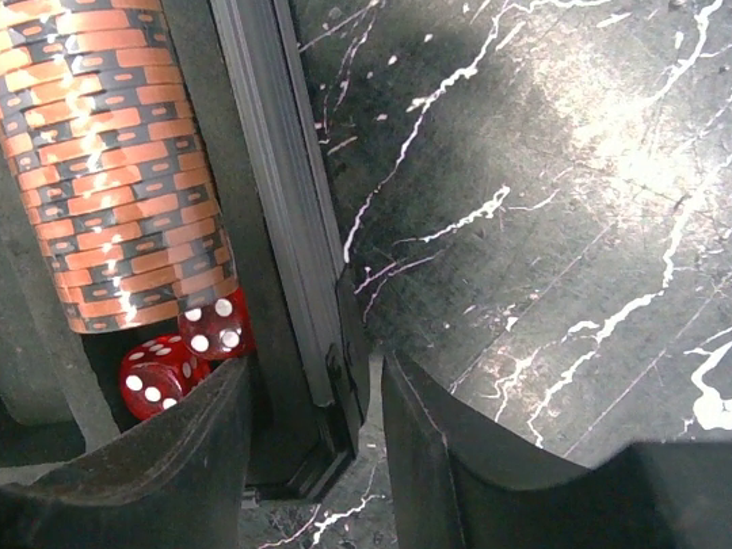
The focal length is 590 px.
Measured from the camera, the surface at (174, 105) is 113 millimetres away.
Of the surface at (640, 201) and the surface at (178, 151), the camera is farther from the surface at (640, 201).
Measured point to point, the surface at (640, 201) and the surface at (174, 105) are 121 millimetres apart.
